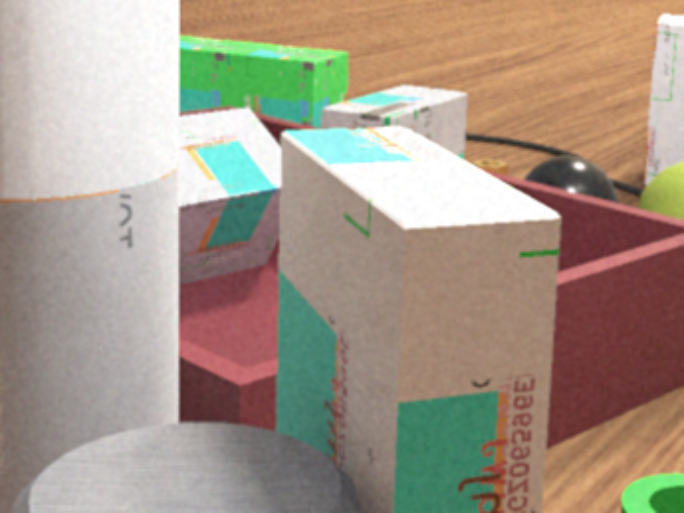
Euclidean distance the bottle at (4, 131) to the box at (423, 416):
0.137 m
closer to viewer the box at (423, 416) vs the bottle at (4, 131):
the box
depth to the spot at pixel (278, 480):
0.292 m
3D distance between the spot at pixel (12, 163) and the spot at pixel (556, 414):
0.299 m
